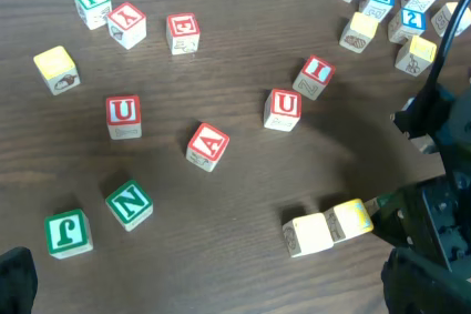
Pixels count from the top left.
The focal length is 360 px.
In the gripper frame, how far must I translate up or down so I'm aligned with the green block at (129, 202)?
down: 10.6 centimeters

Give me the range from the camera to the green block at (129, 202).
30.0 centimeters

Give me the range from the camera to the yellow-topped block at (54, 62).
34.5 centimeters

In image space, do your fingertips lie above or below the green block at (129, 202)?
below

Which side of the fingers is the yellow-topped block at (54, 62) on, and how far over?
left: 14.6 centimeters

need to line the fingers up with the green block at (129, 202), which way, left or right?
left

